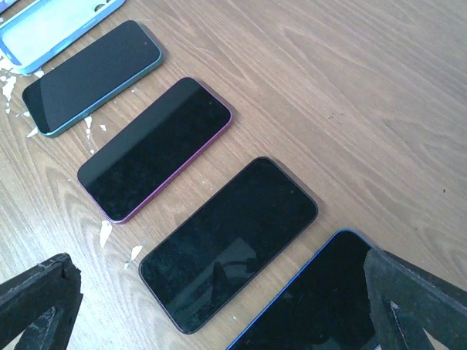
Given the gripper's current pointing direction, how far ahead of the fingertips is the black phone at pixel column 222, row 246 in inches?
5 in
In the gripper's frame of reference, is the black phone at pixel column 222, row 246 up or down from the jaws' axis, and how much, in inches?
4 in down
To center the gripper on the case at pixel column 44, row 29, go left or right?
left
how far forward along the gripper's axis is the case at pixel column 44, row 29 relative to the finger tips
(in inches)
12 in
